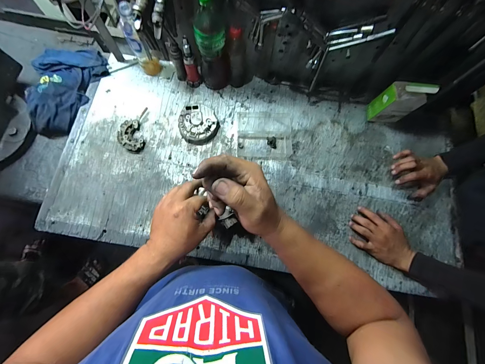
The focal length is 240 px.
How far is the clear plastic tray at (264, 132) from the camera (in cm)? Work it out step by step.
Edges: (237, 136), (291, 136)
Physical size across the line of sight ≈ 16.2 cm
Size in the image = 291 − 237 = 54 px
Distance from the camera = focal length × physical size / size in the image = 240 × 16.2 / 54 = 72.0 cm
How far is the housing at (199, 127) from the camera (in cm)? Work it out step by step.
Edges: (178, 125), (220, 125)
Physical size across the line of sight ≈ 12.3 cm
Size in the image = 220 − 178 = 42 px
Distance from the camera = focal length × physical size / size in the image = 240 × 12.3 / 42 = 70.3 cm
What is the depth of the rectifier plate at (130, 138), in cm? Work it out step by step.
Edges: (134, 119), (134, 153)
Physical size across the line of sight ≈ 9.7 cm
Size in the image = 153 − 119 = 34 px
Distance from the camera = focal length × physical size / size in the image = 240 × 9.7 / 34 = 68.5 cm
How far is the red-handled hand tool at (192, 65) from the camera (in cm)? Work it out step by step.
Edges: (182, 37), (196, 87)
Physical size across the line of sight ≈ 14.7 cm
Size in the image = √((196 − 182)² + (87 − 37)²) = 52 px
Distance from the camera = focal length × physical size / size in the image = 240 × 14.7 / 52 = 67.8 cm
